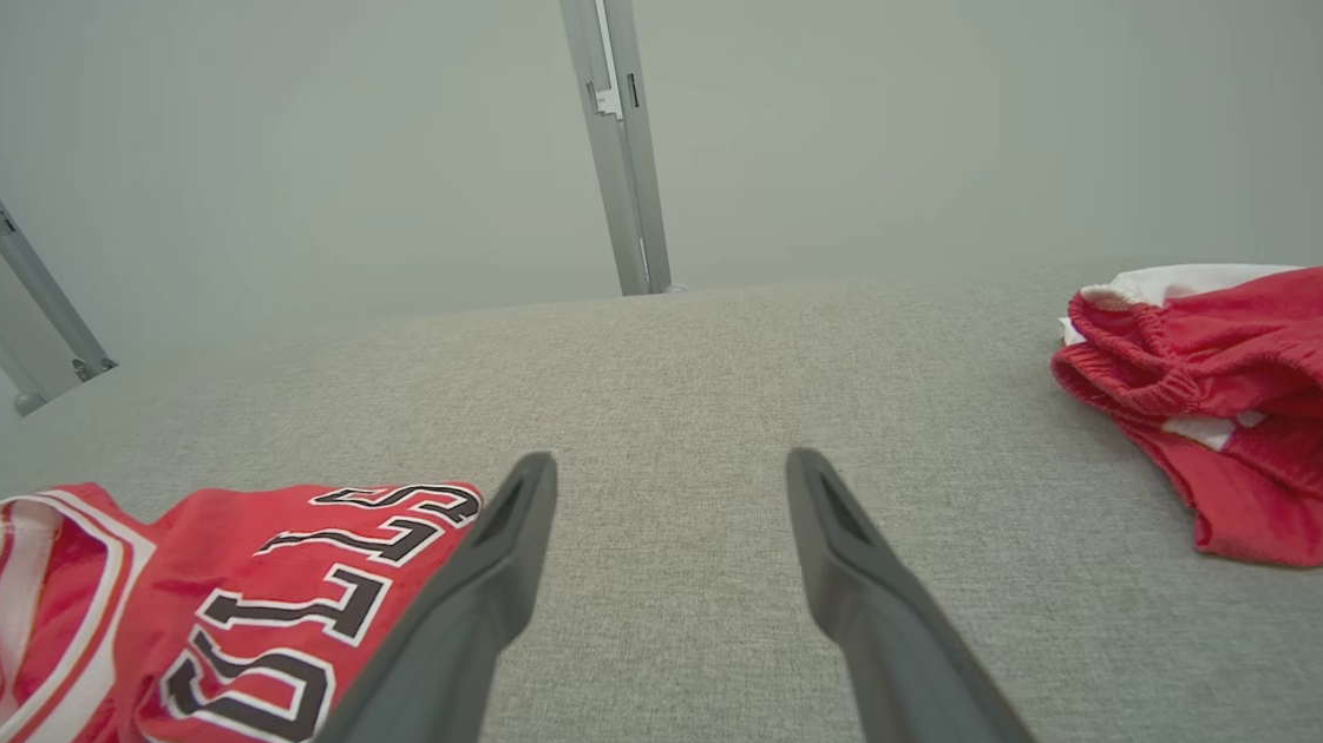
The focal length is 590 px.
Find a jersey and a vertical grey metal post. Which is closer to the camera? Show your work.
Jersey: pixel (170, 644), depth ≈ 16.7 cm
Vertical grey metal post: pixel (627, 190), depth ≈ 75.2 cm
Compare the depths: 16.7 < 75.2
Closer to the camera: jersey
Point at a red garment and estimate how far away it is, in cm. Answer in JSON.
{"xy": [1271, 355], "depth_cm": 20.0}
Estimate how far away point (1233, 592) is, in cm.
18.7
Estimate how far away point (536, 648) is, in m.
0.212
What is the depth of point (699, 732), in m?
0.182
